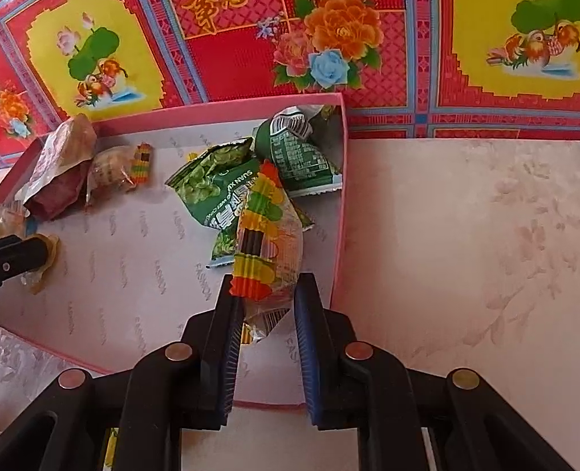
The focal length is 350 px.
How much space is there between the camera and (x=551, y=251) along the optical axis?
0.451 ft

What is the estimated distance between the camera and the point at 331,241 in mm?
170

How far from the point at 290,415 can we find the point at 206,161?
0.12 metres

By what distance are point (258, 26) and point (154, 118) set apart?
0.351 feet

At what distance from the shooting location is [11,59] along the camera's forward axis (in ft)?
0.62

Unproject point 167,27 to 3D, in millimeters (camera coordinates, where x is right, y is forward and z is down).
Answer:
(-72, 171, -122)

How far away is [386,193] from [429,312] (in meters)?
0.07

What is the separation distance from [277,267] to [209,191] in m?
0.06

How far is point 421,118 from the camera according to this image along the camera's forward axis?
7.94 inches

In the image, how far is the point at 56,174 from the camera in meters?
0.19

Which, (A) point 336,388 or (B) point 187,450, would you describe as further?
(B) point 187,450

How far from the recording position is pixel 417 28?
0.503 feet

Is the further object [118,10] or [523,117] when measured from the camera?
[523,117]

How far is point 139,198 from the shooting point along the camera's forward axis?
21.5cm

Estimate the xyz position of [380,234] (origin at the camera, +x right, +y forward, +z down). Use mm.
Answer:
(45, 170, 0)

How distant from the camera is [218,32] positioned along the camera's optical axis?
0.17m

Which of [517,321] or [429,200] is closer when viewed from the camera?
[517,321]

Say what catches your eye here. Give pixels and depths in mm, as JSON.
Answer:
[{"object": "pale floral table", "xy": [527, 268], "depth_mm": 137}]
